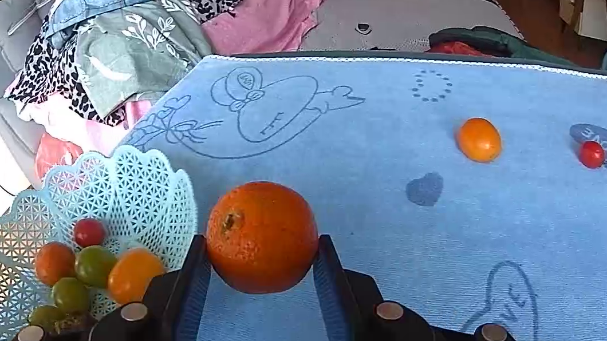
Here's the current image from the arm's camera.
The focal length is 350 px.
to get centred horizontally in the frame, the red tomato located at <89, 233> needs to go right.
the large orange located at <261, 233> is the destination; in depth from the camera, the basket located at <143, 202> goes closer
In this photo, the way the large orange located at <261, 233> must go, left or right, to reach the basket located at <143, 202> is left.
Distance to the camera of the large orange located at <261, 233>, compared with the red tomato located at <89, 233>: closer.
